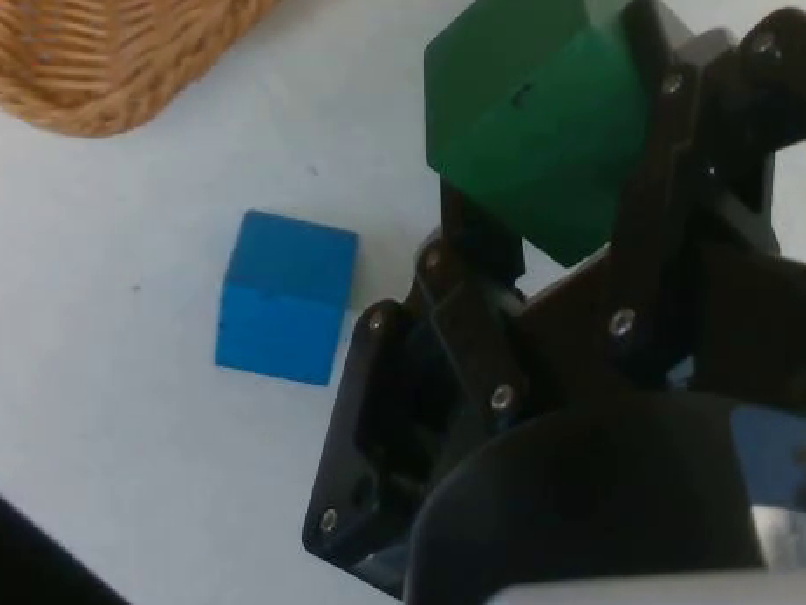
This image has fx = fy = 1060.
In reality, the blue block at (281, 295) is 4.9 cm wide.
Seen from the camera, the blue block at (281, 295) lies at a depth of 42.1 cm.
